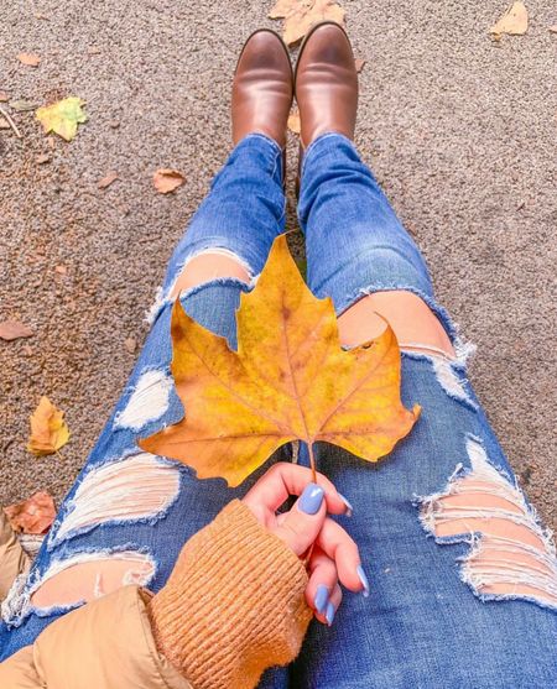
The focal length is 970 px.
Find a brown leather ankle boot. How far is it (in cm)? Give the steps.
Pixel: (326, 84)
Edge pixels: (324, 132), (329, 21)
Span in pixels = √((329 − 324)² + (132 − 21)²) = 111 px
Real span ≈ 16.0 cm
Distance = focal length × real span ÷ span in pixels = 970 × 16.0 ÷ 111 = 139.8 cm
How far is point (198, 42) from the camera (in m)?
1.463
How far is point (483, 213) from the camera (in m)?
1.382
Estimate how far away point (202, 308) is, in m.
1.033
